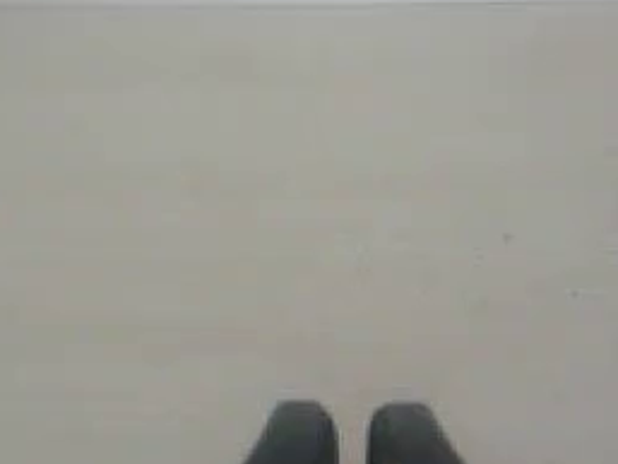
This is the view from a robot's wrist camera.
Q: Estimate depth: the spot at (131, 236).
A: 483 millimetres.
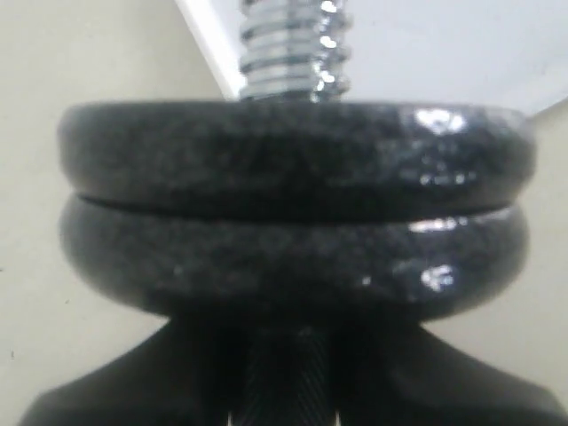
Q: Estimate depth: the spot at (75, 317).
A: 239 millimetres.
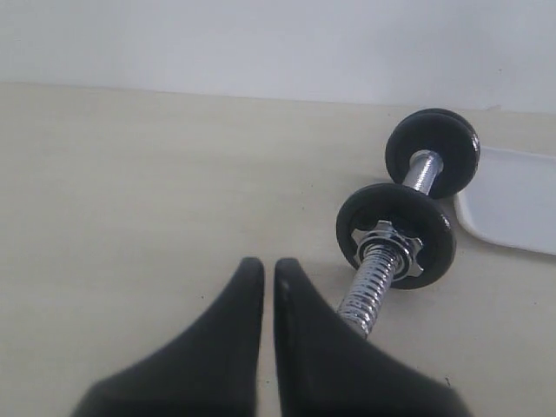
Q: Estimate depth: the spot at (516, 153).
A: 565 millimetres.
